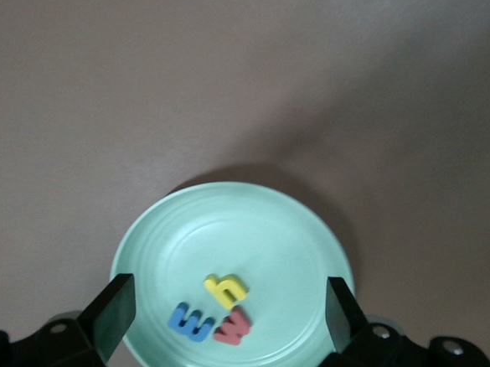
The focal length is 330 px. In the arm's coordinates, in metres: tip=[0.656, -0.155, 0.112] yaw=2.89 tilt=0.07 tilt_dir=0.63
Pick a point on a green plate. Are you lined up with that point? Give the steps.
Green plate: at (258, 217)
Where the gripper would land: (246, 224)
Gap right in the picture ≈ 0.011 m
Gap up in the picture ≈ 0.006 m
Picture right, in the arm's axes = (cos(yaw), sin(yaw)) = (cos(2.89), sin(2.89)) = (-0.969, 0.249)
Picture up, in the arm's axes = (-sin(yaw), cos(yaw)) = (-0.249, -0.969)
Move = gap right × picture right + gap up × picture up = 0.011 × (-0.969, 0.249) + 0.006 × (-0.249, -0.969) = (-0.012, -0.003) m
Goal = tip + move = (0.656, -0.155) + (-0.012, -0.003) = (0.644, -0.158) m
Distance to move = √((-0.012)² + (-0.003)²) = 0.012 m
Lined up (within 0.02 m)? 0.012 < 0.02, so yes
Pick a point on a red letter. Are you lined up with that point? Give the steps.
Red letter: at (233, 327)
Where the gripper would land: (246, 224)
Gap right in the picture ≈ -0.014 m
Gap up in the picture ≈ -0.095 m
Picture right, in the arm's axes = (cos(yaw), sin(yaw)) = (cos(2.89), sin(2.89)) = (-0.969, 0.249)
Picture up, in the arm's axes = (-sin(yaw), cos(yaw)) = (-0.249, -0.969)
Move = gap right × picture right + gap up × picture up = -0.014 × (-0.969, 0.249) + (-0.095) × (-0.249, -0.969) = (0.037, 0.089) m
Goal = tip + move = (0.656, -0.155) + (0.037, 0.089) = (0.693, -0.066) m
Distance to move = √(0.037² + 0.089²) = 0.096 m
Lined up (within 0.02 m)? 0.096 ≥ 0.02, so no
